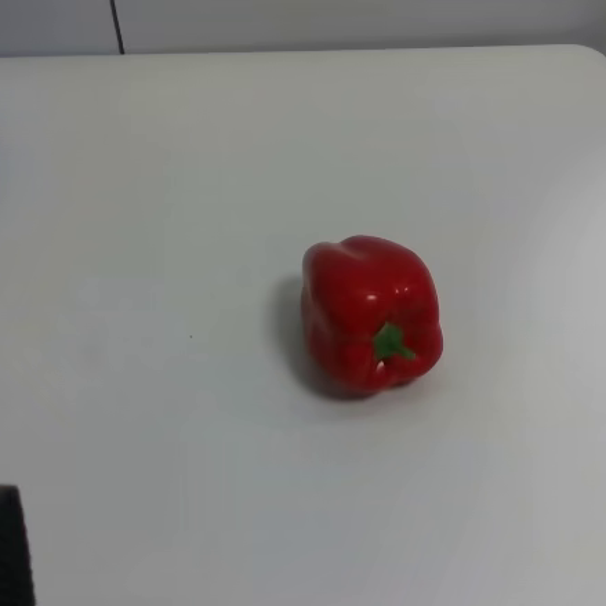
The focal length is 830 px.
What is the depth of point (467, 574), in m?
0.39
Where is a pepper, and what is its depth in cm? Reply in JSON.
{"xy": [370, 304], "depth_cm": 41.3}
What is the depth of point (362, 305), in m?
0.41
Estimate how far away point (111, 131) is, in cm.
58.1
